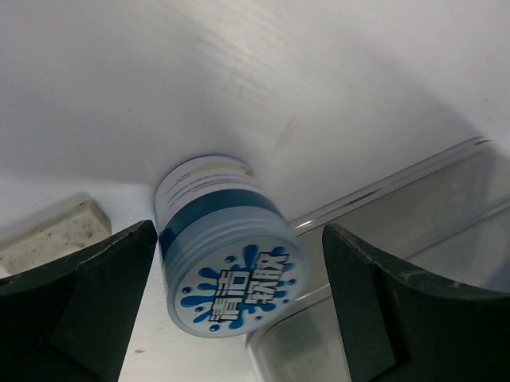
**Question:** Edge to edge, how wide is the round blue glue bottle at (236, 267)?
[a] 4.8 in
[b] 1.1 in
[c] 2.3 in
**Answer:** [c] 2.3 in

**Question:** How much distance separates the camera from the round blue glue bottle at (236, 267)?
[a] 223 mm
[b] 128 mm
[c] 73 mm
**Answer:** [b] 128 mm

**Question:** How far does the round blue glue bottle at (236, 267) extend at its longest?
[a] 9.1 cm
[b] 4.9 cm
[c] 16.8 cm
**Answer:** [a] 9.1 cm

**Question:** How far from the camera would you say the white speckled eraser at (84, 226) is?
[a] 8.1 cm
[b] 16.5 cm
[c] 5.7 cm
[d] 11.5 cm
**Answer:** [b] 16.5 cm

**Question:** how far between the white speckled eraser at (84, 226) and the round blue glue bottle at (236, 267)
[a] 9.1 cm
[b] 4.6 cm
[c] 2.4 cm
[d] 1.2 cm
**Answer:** [a] 9.1 cm

